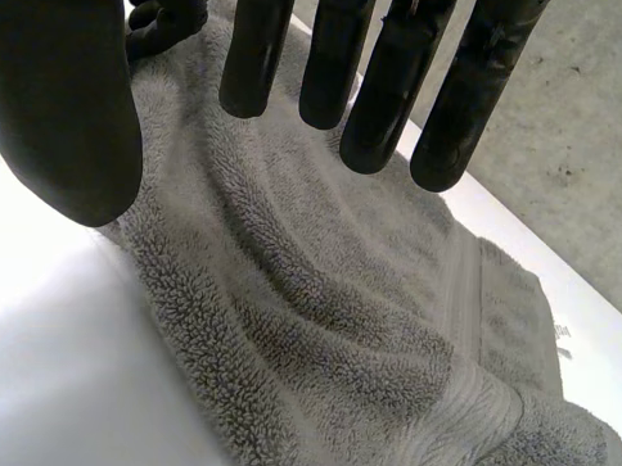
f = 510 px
How far away from the viewer does the spot at (x=527, y=330) sit? Answer: Approx. 38.8 cm.
How far away from the viewer does the spot at (x=124, y=403) sit? Answer: Approx. 16.9 cm.
How far away from the viewer does the spot at (x=274, y=380) sit? Answer: Approx. 19.7 cm.
